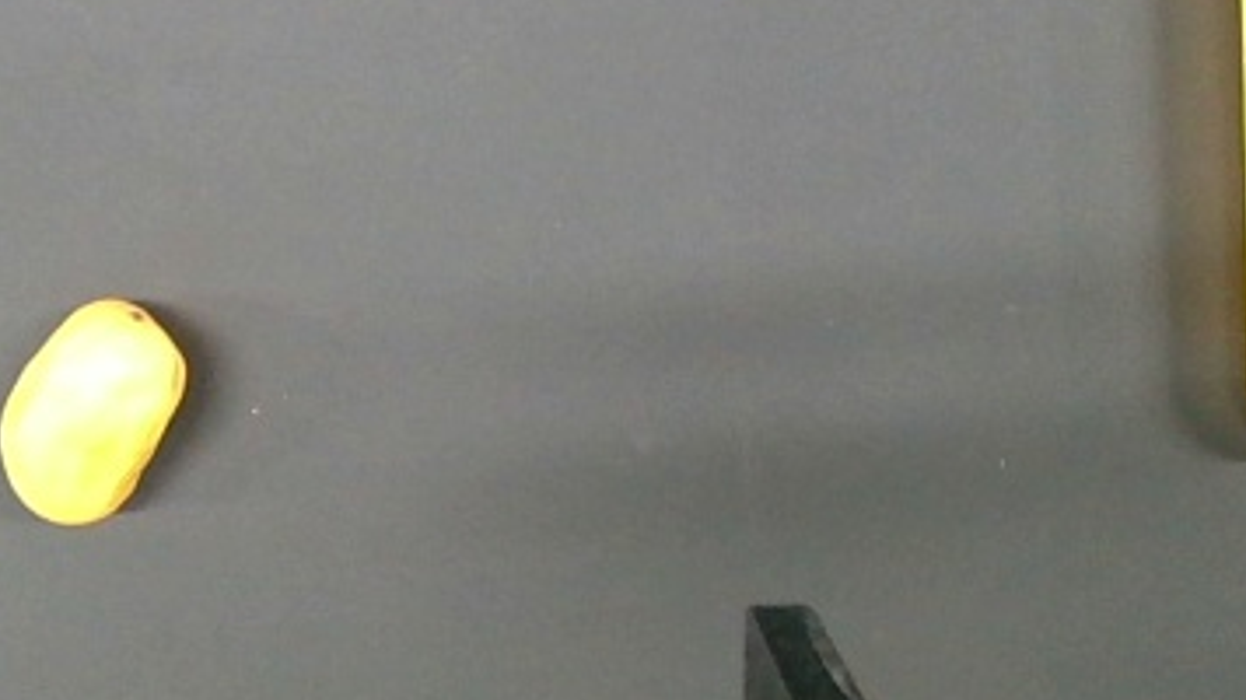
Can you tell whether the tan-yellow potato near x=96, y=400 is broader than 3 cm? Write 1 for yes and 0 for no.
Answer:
1
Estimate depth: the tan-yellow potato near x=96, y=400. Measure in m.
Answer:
0.505
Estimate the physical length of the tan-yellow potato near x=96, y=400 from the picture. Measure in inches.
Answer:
3.3
